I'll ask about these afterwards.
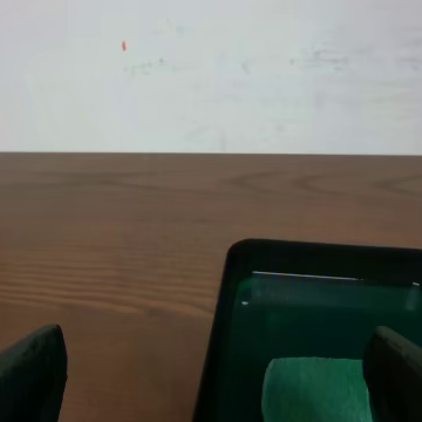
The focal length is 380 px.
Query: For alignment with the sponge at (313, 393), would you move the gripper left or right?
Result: right
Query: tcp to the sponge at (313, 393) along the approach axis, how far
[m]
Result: 0.083
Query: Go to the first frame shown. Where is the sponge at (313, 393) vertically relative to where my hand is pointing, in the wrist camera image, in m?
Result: down by 0.123
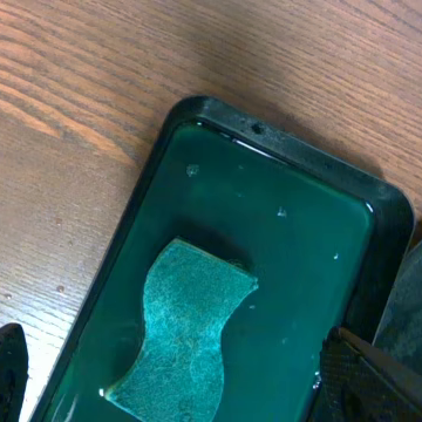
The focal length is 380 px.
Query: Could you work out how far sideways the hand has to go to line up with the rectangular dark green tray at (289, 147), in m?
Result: right by 0.082
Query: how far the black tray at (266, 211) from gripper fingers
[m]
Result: 0.209
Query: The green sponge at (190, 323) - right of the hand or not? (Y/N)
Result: Y
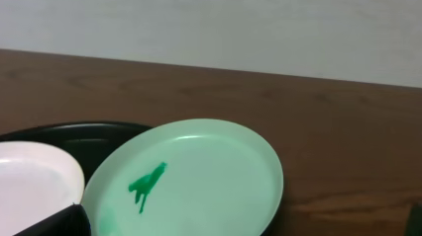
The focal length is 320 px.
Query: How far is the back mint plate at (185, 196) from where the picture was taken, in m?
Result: 0.306
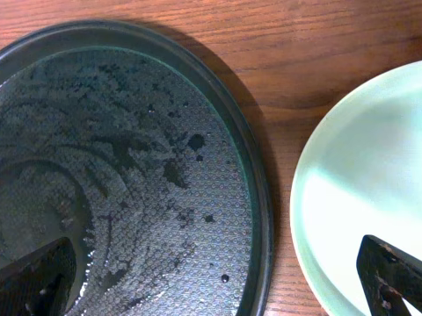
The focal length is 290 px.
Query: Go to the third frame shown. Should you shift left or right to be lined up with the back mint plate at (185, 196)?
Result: left
